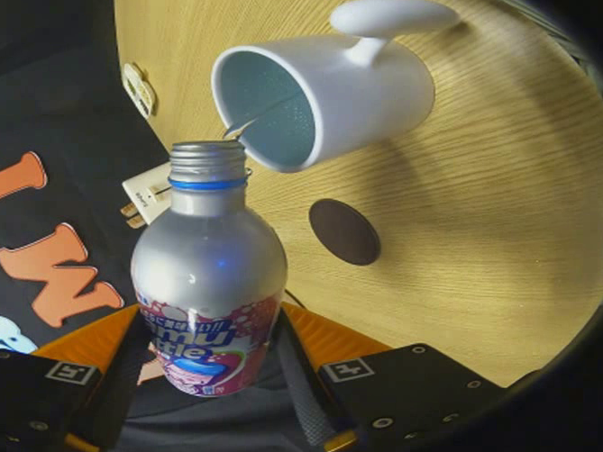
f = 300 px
**Question:** From the camera's point of view, is the silver bottle @ (x=207, y=266) or the point at (x=110, y=63) farther away?
**Answer:** the point at (x=110, y=63)

**Question:** Depth of the dark round coaster @ (x=343, y=231) from the viewer (centimetres)?
**Answer:** 25.2 centimetres

**Question:** Which one is more in the foreground, the point at (x=387, y=265) or the point at (x=92, y=343)?
**Answer:** the point at (x=92, y=343)

**Question:** What is the true 3D distance from the silver bottle @ (x=207, y=266) to the dark round coaster @ (x=343, y=231) (centimetres)?
**Answer:** 17.3 centimetres

**Question:** When you look at this picture and think about how far things are from the camera, which would you say is nearer, the point at (x=412, y=306) or the point at (x=47, y=194)?
**Answer:** the point at (x=412, y=306)

